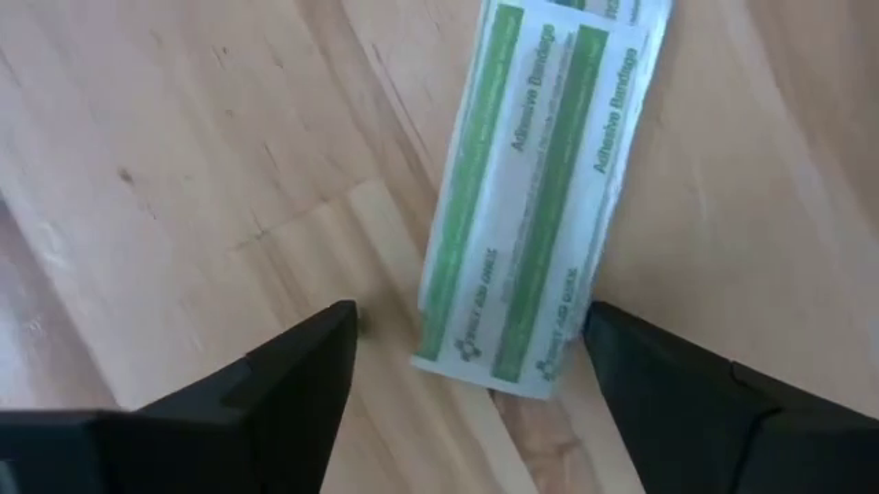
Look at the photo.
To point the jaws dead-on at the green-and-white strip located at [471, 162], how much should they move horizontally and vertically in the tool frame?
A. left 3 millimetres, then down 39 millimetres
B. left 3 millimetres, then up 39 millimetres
B
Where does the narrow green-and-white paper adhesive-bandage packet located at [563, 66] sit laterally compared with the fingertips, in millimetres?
Right 17 millimetres
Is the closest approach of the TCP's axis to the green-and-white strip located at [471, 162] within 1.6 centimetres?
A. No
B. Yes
A
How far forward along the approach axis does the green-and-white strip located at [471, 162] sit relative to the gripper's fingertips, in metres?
0.008 metres
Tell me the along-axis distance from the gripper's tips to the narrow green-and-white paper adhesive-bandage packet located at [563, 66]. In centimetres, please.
1.2 centimetres
